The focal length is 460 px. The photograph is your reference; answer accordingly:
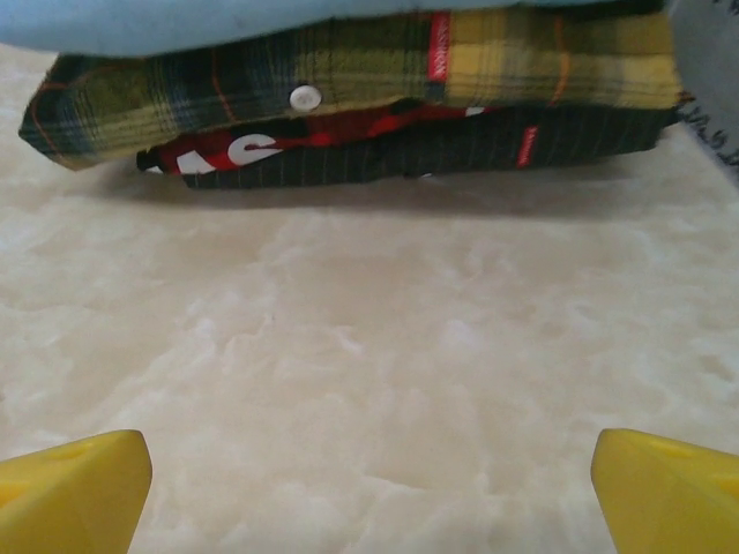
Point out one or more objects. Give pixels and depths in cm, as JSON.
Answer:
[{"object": "red-and-dark garment", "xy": [335, 126], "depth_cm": 23.5}]

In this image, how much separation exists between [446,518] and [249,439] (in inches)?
3.01

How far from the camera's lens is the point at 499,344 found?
19.9cm

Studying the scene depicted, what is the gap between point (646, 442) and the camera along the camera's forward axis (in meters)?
0.08

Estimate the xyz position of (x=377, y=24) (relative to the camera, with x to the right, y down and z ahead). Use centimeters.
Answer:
(0.3, -9.7, 17.1)

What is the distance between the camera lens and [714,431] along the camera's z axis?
6.90 inches

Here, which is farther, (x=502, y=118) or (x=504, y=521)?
(x=502, y=118)

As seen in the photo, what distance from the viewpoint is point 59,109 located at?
212mm

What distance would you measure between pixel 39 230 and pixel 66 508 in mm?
222

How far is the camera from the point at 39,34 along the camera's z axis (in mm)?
173

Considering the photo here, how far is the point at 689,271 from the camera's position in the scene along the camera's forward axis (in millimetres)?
227

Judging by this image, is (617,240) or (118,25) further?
(617,240)

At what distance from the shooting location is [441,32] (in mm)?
169

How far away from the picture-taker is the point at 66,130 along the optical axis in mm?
215

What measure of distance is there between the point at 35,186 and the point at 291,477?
23.1cm

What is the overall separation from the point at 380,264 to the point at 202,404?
10.3cm

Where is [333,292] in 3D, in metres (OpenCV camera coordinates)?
(-0.017, 0.005, 0.216)

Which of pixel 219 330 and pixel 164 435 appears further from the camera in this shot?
pixel 219 330
